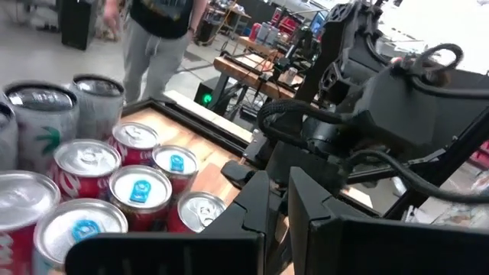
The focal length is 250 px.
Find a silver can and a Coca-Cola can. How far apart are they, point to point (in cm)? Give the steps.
Silver can: pixel (84, 217), depth ≈ 17.2 cm
Coca-Cola can: pixel (140, 186), depth ≈ 21.6 cm
Difference across the image ≈ 2.5 cm
Depth difference = 21.6 − 17.2 = 4.4 cm
Straight-line distance = √(difference across the image² + depth difference²) = √(2.5² + 4.4²) = 5.1 cm
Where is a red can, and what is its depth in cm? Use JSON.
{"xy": [133, 140], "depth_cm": 28.5}
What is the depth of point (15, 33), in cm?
271.9
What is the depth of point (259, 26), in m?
1.81
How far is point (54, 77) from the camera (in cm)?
229.9
